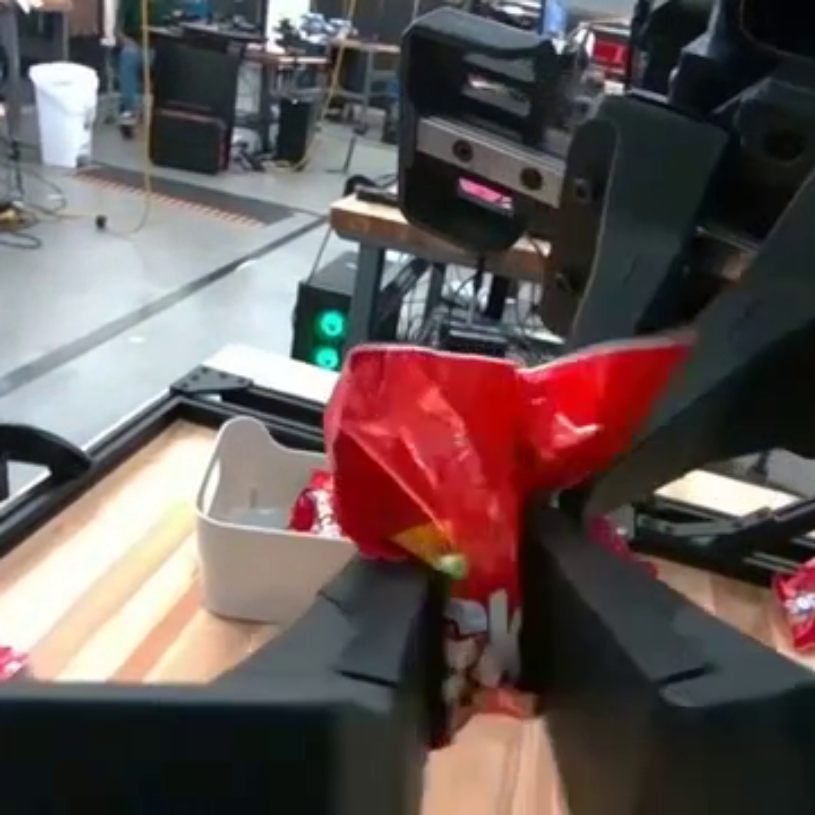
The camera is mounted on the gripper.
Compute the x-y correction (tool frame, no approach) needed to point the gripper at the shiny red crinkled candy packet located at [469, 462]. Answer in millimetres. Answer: The sideways and vertical offset from the gripper's axis to the shiny red crinkled candy packet located at [469, 462] is 4mm to the left and 18mm up.
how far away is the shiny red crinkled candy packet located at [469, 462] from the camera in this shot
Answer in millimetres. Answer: The camera's distance to the shiny red crinkled candy packet located at [469, 462] comes out to 91mm.
